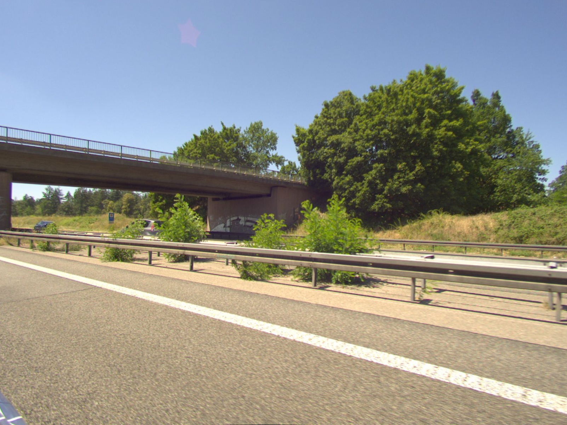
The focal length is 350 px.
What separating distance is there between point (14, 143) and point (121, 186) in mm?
12932

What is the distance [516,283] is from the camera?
515 cm

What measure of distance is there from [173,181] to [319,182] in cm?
1715

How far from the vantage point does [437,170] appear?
115ft

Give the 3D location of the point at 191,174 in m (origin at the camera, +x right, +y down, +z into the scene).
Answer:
(-8.48, -3.42, 32.22)

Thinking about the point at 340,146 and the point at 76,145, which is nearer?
the point at 76,145

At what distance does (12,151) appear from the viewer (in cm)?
2192

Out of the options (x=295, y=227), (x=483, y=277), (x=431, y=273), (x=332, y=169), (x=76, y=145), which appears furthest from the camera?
(x=295, y=227)

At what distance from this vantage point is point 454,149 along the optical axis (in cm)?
3264

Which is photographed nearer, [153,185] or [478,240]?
[478,240]

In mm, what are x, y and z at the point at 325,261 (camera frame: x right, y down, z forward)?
(807, 925, 6920)

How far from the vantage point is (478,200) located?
34691 millimetres

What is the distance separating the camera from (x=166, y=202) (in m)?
56.1

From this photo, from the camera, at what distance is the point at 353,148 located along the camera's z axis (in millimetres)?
34401

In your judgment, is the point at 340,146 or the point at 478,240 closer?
the point at 478,240

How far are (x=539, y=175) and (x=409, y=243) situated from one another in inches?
951

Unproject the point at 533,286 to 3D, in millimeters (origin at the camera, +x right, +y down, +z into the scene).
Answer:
(3478, 998, 5106)

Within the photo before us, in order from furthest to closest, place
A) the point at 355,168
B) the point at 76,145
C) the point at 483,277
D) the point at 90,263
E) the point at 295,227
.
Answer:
the point at 295,227, the point at 355,168, the point at 76,145, the point at 90,263, the point at 483,277

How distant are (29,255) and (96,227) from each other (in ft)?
177

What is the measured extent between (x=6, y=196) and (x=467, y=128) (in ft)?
126

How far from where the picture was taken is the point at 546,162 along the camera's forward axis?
36.6 meters

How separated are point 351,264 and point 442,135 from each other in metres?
29.9

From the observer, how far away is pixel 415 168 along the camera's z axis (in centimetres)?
3107
